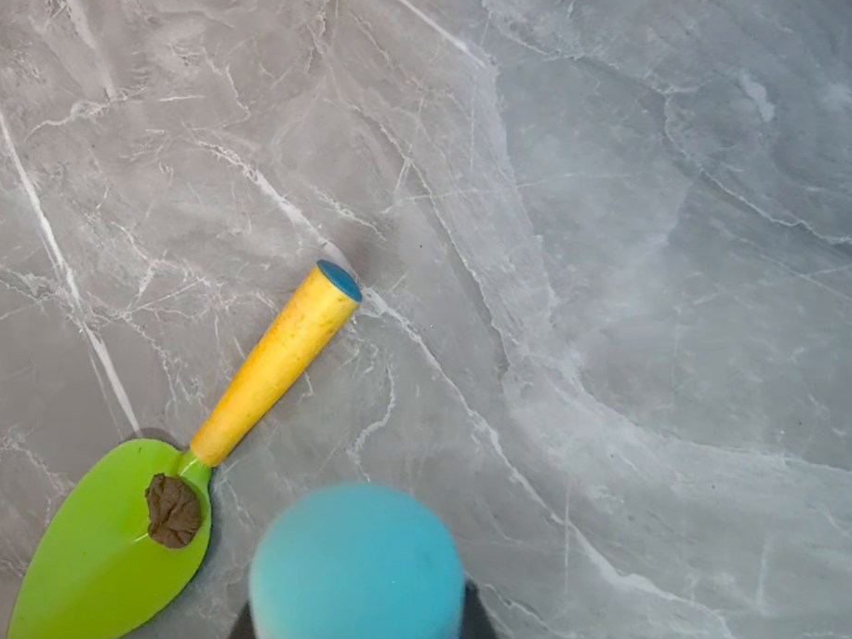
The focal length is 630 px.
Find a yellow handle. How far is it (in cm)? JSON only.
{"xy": [326, 299], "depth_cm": 26.3}
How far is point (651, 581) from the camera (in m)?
0.237
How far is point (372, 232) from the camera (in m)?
0.310
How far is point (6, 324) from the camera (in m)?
0.349
